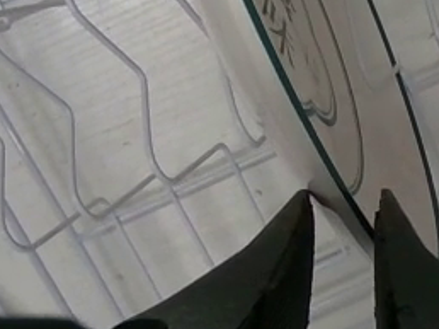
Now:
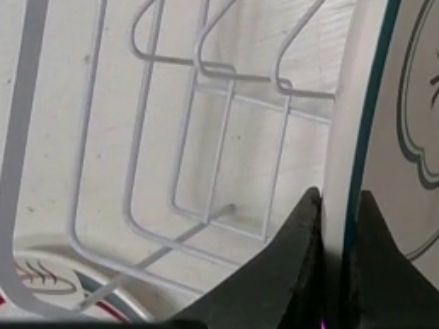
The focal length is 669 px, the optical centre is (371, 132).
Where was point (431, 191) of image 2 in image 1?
moved
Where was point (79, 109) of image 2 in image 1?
out of view
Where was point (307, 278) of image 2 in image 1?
on the gripper
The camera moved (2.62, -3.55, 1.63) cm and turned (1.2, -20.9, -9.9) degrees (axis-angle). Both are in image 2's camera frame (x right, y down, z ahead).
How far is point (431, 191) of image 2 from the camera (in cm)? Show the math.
In image 1: it moved, so can't triangulate
Depth: about 16.6 cm
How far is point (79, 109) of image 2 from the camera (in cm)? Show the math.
In image 1: out of view, so can't triangulate
Depth: about 35.9 cm
